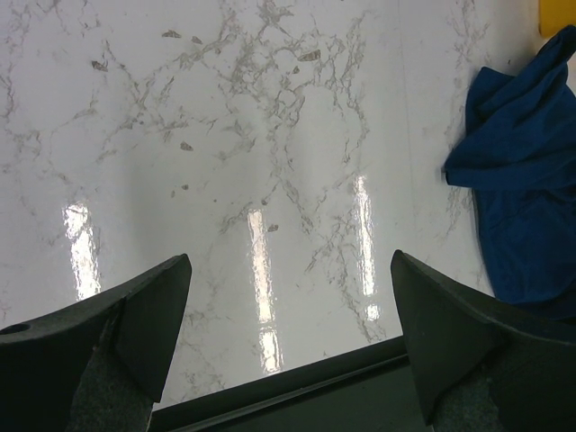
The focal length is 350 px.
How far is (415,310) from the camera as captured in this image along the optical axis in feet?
0.39

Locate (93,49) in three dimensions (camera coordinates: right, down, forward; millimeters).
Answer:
(-151, -128, 264)

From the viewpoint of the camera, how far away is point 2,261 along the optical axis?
0.811 ft

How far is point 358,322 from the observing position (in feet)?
1.21

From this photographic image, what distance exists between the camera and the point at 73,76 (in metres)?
0.26

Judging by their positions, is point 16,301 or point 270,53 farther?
point 270,53

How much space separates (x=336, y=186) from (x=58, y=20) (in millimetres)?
261

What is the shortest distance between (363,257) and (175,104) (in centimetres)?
23.0

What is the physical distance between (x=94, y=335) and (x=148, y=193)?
0.22 meters

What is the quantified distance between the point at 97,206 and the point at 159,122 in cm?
8.2

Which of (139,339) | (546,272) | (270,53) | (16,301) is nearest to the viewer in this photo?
(139,339)

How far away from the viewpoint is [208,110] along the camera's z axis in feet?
0.98

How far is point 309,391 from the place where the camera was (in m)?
0.35

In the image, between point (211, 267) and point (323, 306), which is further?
point (323, 306)

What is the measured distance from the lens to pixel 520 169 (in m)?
0.41

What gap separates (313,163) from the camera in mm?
341

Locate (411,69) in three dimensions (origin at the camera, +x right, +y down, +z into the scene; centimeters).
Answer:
(13.0, -16.2, 38.4)

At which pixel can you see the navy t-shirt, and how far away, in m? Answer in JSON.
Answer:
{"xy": [526, 180], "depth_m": 0.418}
